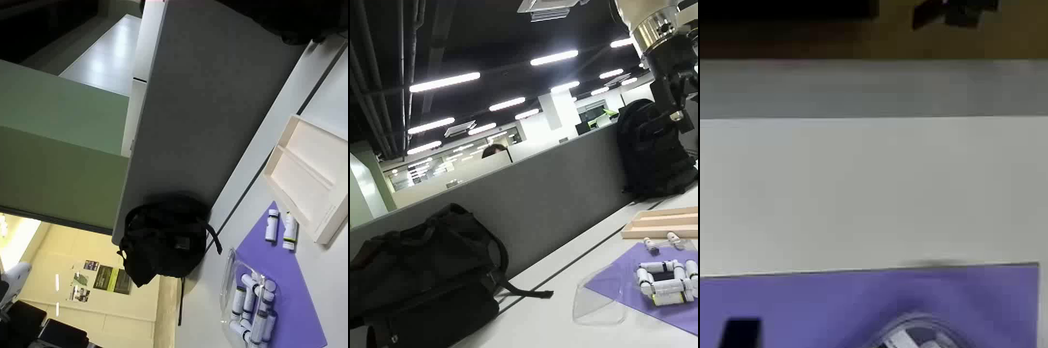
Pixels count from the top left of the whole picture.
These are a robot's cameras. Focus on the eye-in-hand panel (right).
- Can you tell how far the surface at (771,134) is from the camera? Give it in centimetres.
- around 49 cm
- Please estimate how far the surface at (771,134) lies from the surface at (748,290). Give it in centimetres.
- around 10 cm
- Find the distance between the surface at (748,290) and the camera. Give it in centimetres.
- around 49 cm
